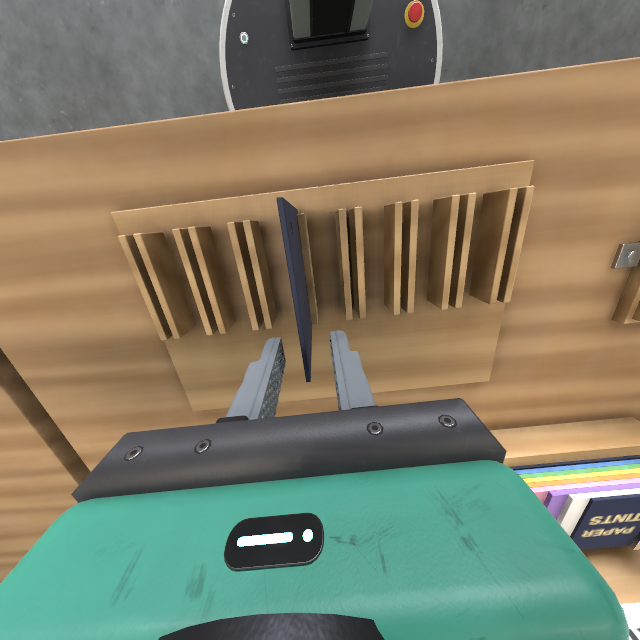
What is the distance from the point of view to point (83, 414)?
29.1 cm

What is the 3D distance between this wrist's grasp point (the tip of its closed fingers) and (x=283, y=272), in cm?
8.8

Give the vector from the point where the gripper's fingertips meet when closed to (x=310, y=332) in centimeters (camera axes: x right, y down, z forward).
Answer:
(0.1, -0.8, 2.7)

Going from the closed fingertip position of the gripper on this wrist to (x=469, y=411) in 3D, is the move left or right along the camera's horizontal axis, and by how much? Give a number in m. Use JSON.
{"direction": "right", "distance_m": 0.053}

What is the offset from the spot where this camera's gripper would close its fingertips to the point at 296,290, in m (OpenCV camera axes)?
(-0.004, -0.034, -0.040)

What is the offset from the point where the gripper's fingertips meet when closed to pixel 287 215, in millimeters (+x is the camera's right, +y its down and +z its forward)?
(-8, -71, -46)

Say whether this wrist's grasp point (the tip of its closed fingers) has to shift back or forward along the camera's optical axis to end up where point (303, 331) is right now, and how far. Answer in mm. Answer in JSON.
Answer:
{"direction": "back", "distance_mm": 30}

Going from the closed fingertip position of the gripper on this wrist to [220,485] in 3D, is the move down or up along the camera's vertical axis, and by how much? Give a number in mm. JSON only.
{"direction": "down", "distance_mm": 23}

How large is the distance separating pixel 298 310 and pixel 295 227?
0.065 meters

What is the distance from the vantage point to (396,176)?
19.9 cm

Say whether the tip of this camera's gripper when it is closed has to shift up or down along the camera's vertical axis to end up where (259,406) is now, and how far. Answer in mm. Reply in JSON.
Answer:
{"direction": "down", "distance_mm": 18}

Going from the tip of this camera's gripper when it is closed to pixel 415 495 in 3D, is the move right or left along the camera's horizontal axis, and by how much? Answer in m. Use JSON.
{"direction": "right", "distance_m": 0.029}

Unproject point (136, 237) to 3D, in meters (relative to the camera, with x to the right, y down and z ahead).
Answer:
(-0.139, -0.063, 0.176)

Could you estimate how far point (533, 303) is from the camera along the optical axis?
0.809ft

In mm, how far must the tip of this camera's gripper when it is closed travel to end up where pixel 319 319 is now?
77

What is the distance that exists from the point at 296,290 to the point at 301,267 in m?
0.053

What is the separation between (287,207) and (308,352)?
8.6cm

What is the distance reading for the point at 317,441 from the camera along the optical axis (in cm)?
6.5

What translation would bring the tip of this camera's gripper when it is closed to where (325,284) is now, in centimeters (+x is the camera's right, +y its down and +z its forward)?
(1.4, -5.3, 6.0)

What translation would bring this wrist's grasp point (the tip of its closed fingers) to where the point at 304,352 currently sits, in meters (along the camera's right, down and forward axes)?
(0.000, 0.001, -0.026)
